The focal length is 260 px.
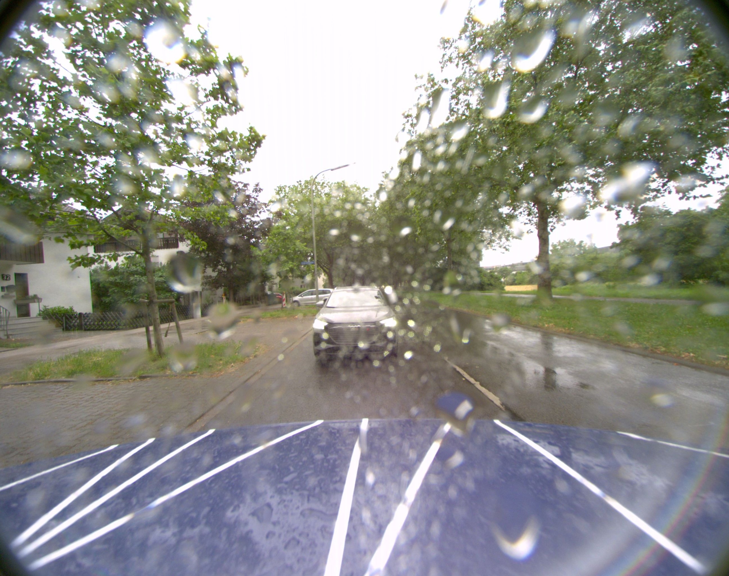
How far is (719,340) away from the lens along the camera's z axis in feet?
16.9

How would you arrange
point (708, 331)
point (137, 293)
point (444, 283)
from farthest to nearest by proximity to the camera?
1. point (444, 283)
2. point (137, 293)
3. point (708, 331)

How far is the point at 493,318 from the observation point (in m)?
11.3

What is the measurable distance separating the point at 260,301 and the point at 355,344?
24677 millimetres

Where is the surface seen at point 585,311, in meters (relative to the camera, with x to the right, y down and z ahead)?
(8.29, 0.78, 9.67)

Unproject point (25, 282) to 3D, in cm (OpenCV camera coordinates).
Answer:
(-1639, -42, 1233)

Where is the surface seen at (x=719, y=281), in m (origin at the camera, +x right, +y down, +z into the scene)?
(25.40, -0.63, 18.39)

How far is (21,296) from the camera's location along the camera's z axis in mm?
12187

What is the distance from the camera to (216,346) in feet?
27.1

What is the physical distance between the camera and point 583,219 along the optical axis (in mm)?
14576

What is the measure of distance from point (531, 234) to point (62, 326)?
27486mm

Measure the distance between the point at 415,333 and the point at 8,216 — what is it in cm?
902

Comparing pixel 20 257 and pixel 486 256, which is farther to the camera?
pixel 486 256

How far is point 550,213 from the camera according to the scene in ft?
40.7

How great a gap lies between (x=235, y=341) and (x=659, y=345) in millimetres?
11295

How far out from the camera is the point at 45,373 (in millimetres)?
5148

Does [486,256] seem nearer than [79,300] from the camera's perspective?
No

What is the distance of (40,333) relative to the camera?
434 inches

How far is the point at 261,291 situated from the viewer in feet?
94.1

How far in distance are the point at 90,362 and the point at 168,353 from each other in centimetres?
160

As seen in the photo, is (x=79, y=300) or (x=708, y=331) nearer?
(x=708, y=331)

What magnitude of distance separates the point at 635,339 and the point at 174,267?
1135 inches

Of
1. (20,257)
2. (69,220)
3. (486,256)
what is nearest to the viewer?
(69,220)
